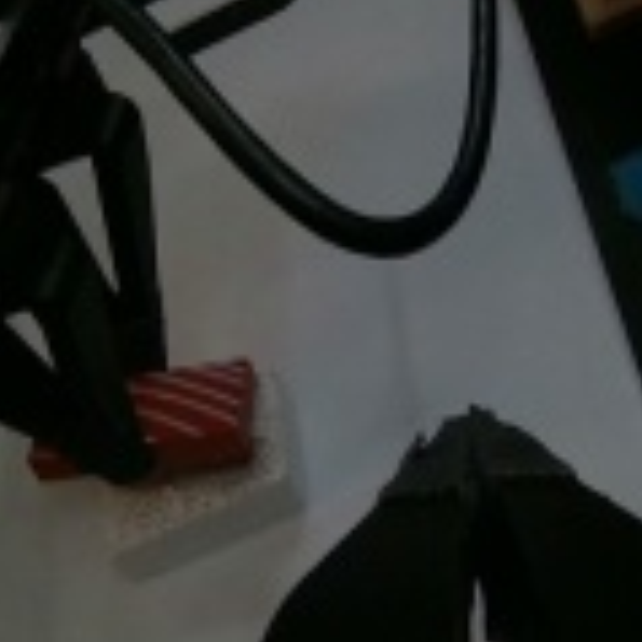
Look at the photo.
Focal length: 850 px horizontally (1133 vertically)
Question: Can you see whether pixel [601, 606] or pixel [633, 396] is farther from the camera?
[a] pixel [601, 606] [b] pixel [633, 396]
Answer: [b] pixel [633, 396]

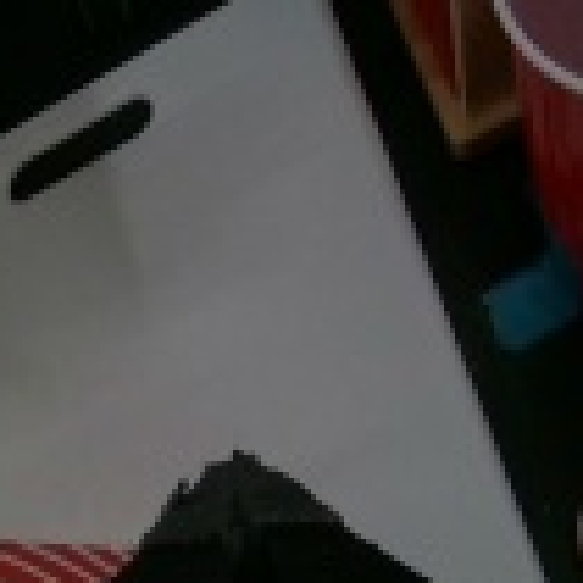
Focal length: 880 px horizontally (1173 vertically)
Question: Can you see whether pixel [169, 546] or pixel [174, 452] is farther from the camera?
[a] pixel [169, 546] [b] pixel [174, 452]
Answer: [b] pixel [174, 452]

